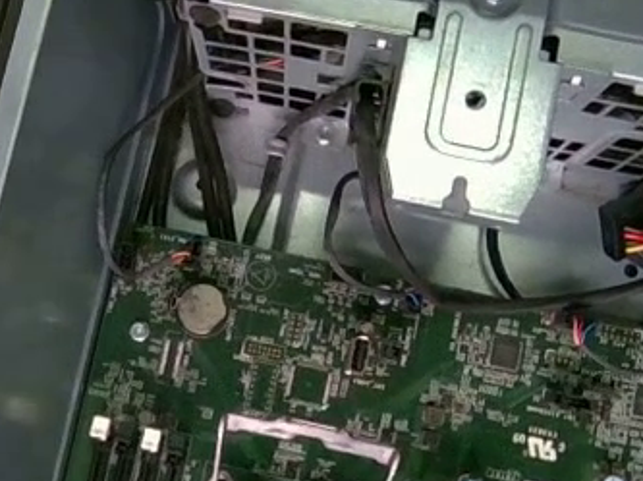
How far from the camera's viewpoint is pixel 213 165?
0.329 metres

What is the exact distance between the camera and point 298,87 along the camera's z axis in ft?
1.016

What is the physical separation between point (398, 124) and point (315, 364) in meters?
0.111

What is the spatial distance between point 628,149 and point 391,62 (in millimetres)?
106

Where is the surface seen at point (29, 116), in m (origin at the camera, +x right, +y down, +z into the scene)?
(-0.068, -0.029, 0.174)

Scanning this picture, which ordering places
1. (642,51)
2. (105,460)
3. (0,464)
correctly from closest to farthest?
(0,464), (642,51), (105,460)

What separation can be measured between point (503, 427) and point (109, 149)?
18.7 cm

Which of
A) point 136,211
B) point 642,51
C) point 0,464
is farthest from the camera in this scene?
point 136,211

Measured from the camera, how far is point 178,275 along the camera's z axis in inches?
12.30

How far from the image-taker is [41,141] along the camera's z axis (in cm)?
20.6

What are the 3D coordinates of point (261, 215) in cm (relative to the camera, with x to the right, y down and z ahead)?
(-2.7, -1.1, 33.3)

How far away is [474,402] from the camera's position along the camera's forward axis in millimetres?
309

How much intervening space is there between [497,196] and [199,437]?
15.0cm

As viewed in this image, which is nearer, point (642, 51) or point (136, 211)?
point (642, 51)

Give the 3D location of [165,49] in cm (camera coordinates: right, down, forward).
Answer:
(-6.7, -8.1, 32.6)

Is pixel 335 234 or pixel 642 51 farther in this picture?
pixel 335 234

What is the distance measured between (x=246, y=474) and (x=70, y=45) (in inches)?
6.94

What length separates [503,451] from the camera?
12.02 inches

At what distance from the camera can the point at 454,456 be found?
304mm

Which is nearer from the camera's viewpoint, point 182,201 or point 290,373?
point 290,373

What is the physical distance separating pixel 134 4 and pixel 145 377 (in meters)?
0.144

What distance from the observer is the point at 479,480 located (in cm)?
30.0

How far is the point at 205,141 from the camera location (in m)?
0.328
